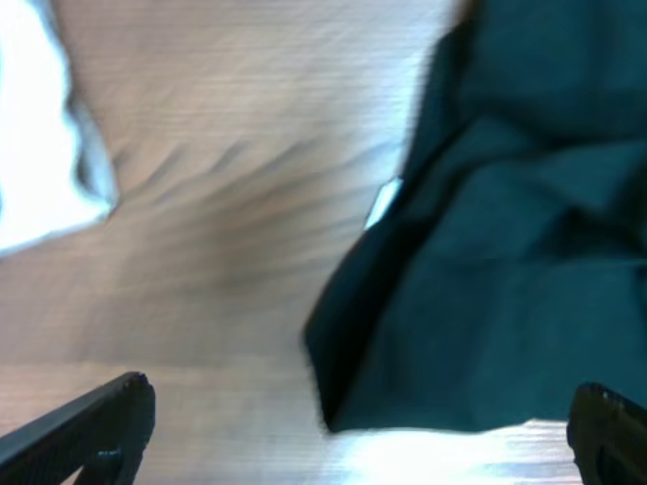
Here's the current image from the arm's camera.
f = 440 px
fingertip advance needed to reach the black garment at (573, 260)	0.141 m.
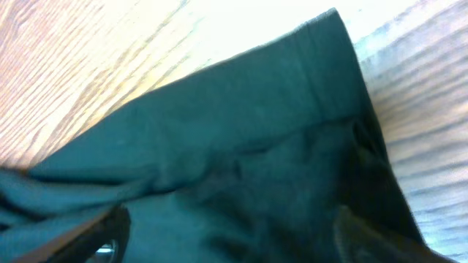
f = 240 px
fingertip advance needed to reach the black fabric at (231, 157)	0.048 m.
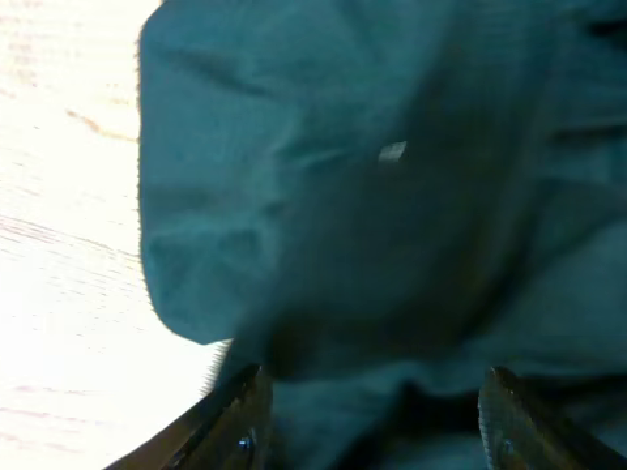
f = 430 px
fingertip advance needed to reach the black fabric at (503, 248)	0.091 m.
